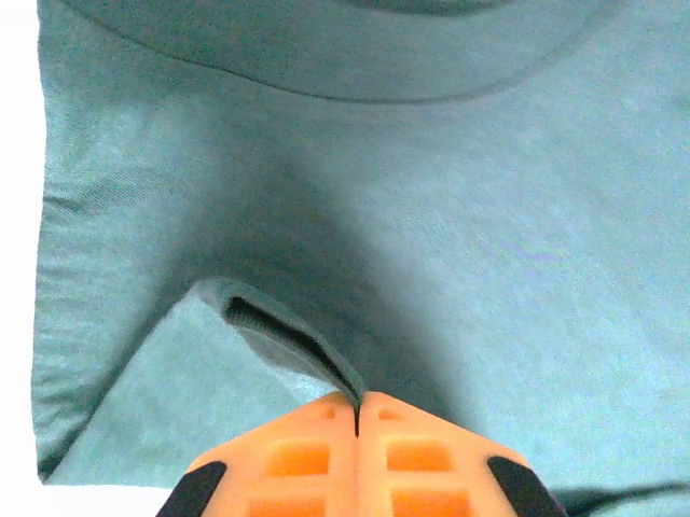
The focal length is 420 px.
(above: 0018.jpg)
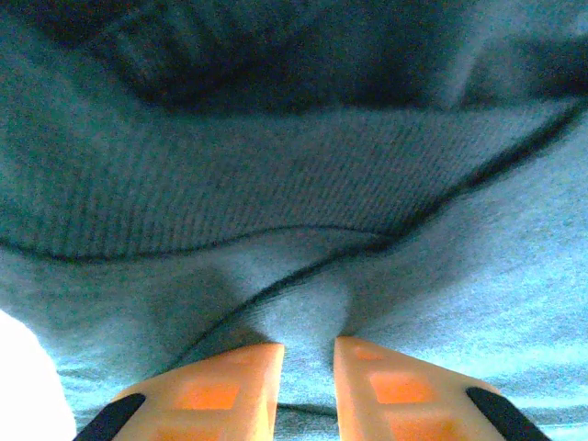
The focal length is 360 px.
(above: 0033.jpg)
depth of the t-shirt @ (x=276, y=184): 5.7 cm.
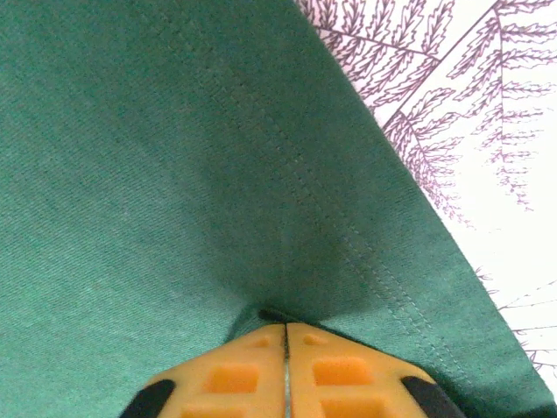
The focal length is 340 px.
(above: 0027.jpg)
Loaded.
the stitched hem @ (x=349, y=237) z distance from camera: 8.2 cm.
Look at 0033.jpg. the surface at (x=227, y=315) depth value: 7.6 cm.
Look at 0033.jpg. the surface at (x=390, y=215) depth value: 6.4 cm.
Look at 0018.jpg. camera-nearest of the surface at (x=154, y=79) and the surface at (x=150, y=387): The surface at (x=154, y=79).
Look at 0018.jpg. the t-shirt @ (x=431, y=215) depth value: 15.6 cm.
